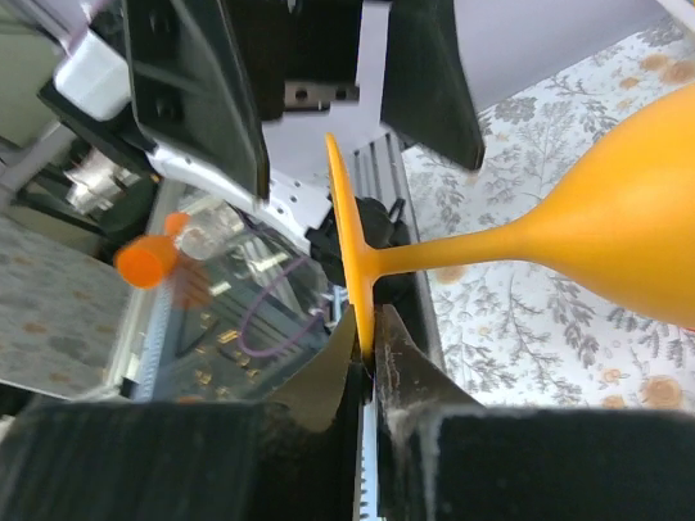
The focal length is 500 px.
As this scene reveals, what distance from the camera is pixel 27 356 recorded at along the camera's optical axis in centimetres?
198.7

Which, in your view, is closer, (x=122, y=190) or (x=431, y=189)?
(x=431, y=189)

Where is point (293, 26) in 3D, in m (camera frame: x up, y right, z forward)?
(0.095, -0.022, 0.203)

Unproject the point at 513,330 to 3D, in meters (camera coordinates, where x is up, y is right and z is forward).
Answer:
(-0.071, 0.168, 0.504)

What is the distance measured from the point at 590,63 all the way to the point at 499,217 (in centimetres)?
26.5

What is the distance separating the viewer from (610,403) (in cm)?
41.7

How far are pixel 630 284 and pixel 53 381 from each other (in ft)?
7.487

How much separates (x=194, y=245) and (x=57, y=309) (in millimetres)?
1645

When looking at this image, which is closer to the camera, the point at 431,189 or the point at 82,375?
the point at 431,189

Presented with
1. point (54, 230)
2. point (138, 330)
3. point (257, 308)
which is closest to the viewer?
point (257, 308)

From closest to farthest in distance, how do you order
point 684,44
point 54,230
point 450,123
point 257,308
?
1. point 450,123
2. point 684,44
3. point 257,308
4. point 54,230

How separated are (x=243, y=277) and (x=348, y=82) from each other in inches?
24.26

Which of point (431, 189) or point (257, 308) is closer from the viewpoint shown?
point (431, 189)

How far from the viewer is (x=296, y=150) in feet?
2.753

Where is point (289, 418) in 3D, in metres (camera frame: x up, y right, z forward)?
(-0.011, -0.004, 0.036)

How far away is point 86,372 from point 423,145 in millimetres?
2271

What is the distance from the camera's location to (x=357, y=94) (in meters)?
0.236

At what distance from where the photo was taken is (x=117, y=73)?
1.312ft

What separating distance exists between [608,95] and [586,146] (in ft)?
0.282

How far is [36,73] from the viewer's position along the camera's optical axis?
2.427ft

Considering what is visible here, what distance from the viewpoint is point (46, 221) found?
229.9 centimetres

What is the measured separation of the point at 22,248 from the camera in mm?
2194

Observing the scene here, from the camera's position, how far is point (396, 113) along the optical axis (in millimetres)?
218
